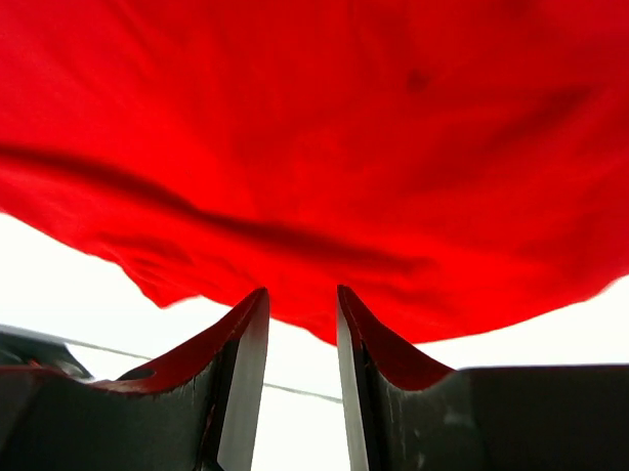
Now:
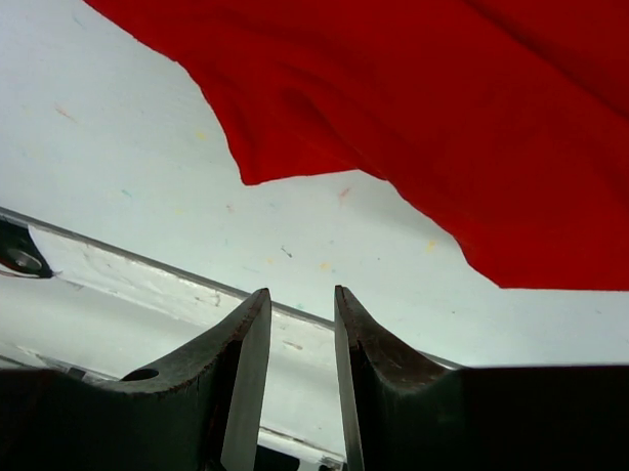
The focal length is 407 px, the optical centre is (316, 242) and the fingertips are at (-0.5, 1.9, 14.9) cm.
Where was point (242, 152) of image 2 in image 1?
[153, 292]
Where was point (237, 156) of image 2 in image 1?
[150, 296]
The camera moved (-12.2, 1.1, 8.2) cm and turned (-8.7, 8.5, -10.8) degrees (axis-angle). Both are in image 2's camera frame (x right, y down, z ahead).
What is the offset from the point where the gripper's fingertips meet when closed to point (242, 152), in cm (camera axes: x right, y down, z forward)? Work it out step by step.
Same point in image 1: (153, 292)
Lens distortion: small
Corrected for the turn = (153, 292) rotated by (8.7, -8.5, 10.8) degrees = (77, 192)
Disparity in x = 77 - 242 = -165 px
Pixels from centre = 77 - 316 = -239 px
Depth = (focal length × move right - pixels from centre × move ahead) / disparity = (407 × (-12.2) - (-239) × 8.2) / (-165) = (-4965.4 - (-1959.8)) / (-165) = -3005.6 / (-165) = 18.2 cm
Right of the camera = (x - centre x) × depth / focal length = (242 - 316) × 18.2 / 407 = -3.3 cm
Down from the camera = (y - centre y) × depth / focal length = (152 - 242) × 18.2 / 407 = -4.0 cm
From the fingertips = (right, down, depth) - fingertips = (-3.3, -4.0, 18.2) - (-0.5, 1.9, 14.9) = (-2.8, -5.9, 3.3) cm
Between the fingers? no
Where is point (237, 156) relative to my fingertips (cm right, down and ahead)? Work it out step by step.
Same point in image 1: (150, 296)
Lens distortion: small
Corrected for the turn = (150, 296) rotated by (8.7, -8.5, 10.8) degrees = (73, 196)
Disparity in x = 73 - 237 = -164 px
Pixels from centre = 73 - 316 = -243 px
Depth = (focal length × move right - pixels from centre × move ahead) / disparity = (407 × (-12.2) - (-243) × 8.2) / (-164) = (-4965.4 - (-1992.6)) / (-164) = -2972.8 / (-164) = 18.1 cm
Right of the camera = (x - centre x) × depth / focal length = (237 - 316) × 18.1 / 407 = -3.5 cm
Down from the camera = (y - centre y) × depth / focal length = (156 - 242) × 18.1 / 407 = -3.8 cm
From the fingertips = (right, down, depth) - fingertips = (-3.5, -3.8, 18.1) - (-0.5, 1.9, 14.9) = (-3.0, -5.7, 3.2) cm
Between the fingers? no
